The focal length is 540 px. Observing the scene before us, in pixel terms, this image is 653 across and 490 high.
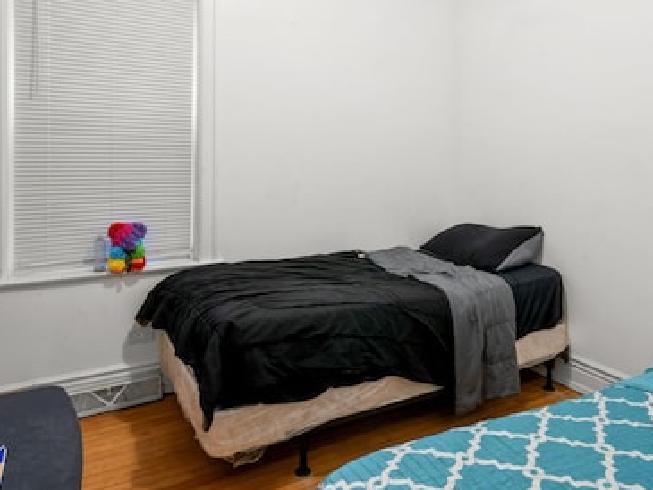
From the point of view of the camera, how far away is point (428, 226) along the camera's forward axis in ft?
12.3

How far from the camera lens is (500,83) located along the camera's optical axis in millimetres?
3321

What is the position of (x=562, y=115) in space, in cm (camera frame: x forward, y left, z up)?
(291, -134, 74)

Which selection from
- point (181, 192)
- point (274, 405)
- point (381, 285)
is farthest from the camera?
point (181, 192)

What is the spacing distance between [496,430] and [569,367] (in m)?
1.81

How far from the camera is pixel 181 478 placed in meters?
2.29

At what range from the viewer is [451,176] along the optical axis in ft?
12.4

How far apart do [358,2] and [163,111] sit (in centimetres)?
141

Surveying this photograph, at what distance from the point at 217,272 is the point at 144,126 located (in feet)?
2.89

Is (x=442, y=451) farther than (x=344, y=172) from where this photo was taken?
No

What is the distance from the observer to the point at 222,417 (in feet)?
6.87

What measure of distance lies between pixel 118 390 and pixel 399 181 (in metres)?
2.06

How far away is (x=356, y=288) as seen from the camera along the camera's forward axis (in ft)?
8.24

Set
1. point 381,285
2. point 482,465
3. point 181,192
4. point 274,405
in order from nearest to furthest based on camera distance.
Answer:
point 482,465, point 274,405, point 381,285, point 181,192

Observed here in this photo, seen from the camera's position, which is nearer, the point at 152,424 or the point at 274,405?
the point at 274,405

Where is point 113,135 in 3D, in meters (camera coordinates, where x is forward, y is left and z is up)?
(2.85, 1.08, 0.57)

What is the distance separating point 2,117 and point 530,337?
2.79m

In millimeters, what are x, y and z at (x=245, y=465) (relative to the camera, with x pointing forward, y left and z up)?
(2346, 320, -902)

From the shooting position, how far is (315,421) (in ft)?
7.35

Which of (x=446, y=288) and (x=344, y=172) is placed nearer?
(x=446, y=288)

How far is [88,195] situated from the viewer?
285 centimetres

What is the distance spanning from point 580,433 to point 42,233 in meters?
2.53

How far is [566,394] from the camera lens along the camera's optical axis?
2947mm
